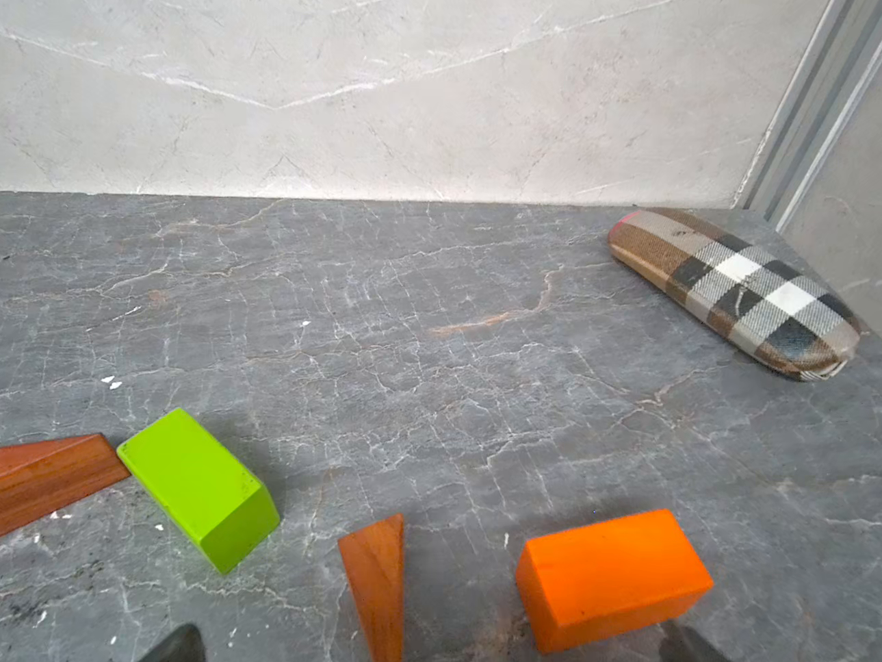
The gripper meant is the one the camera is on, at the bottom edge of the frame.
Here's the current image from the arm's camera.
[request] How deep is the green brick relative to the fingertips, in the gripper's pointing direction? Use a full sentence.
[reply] Measured along the approach axis, the fingertips are short of the green brick by 3.1 inches.
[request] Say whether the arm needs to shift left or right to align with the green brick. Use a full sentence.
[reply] To bring the tool in line with the green brick, nudge it left.
